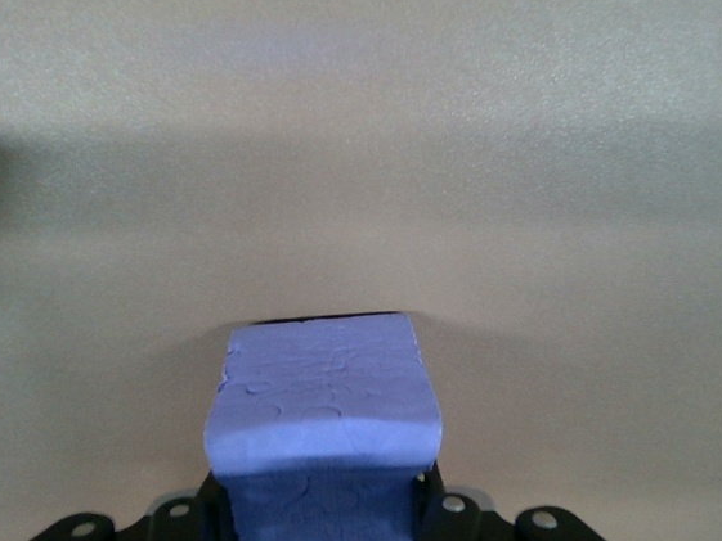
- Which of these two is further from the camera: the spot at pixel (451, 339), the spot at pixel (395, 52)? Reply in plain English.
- The spot at pixel (451, 339) sits farther back.
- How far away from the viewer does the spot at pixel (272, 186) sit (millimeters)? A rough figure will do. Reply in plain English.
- That's 163 millimetres.
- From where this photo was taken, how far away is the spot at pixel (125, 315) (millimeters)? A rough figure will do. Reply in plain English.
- Approximately 173 millimetres.
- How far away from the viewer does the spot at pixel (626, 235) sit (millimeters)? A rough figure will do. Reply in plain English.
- Looks like 170 millimetres.
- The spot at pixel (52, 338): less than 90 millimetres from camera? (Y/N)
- N
